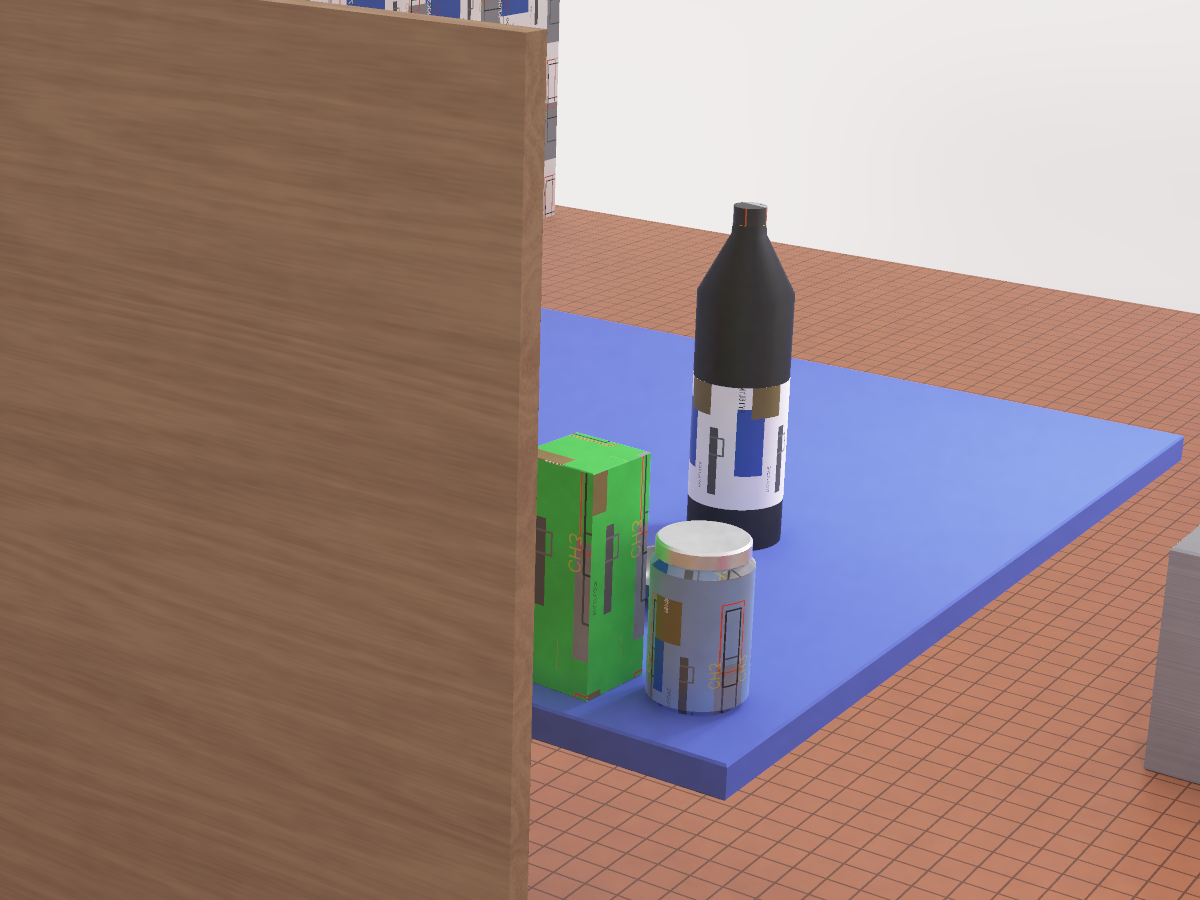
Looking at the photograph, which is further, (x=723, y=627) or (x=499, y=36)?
(x=723, y=627)

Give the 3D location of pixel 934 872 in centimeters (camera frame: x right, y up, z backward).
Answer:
(47.8, -60.4, -312.3)

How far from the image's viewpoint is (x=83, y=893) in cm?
156.9

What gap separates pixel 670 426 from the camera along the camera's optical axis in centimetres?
233.9

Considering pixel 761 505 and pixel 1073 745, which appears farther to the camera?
pixel 1073 745

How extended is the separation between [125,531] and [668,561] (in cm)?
40.9

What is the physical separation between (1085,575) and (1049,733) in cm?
74.4

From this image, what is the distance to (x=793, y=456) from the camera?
225.6cm

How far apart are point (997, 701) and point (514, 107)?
2666mm

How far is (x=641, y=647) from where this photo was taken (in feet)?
5.633

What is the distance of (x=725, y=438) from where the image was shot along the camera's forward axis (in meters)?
1.959

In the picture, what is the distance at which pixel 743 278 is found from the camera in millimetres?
1921

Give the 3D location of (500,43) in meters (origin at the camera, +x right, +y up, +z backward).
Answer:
(-0.054, 0.220, -1.183)

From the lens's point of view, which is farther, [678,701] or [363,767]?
[678,701]

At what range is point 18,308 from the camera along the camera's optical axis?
1451 millimetres

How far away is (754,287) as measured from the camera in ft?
6.299

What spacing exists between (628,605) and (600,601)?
1.51 inches
